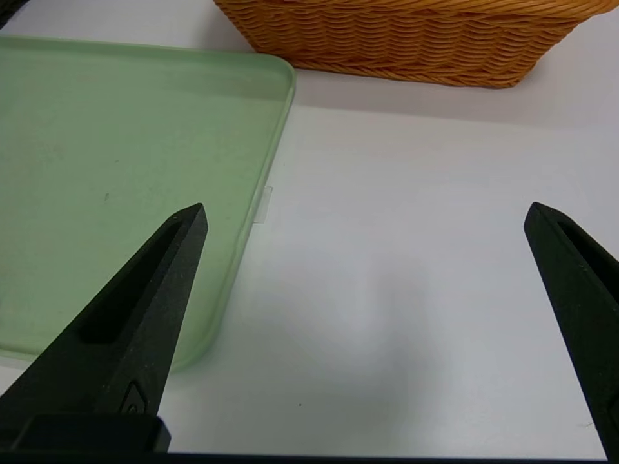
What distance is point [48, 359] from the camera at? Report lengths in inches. I'd estimate 2.8 inches.
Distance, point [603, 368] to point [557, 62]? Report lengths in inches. Roughly 14.2 inches in a straight line.
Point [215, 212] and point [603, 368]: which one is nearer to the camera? Should be point [603, 368].
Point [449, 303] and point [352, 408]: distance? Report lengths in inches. It's about 3.1 inches.
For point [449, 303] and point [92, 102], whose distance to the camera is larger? That would be point [92, 102].
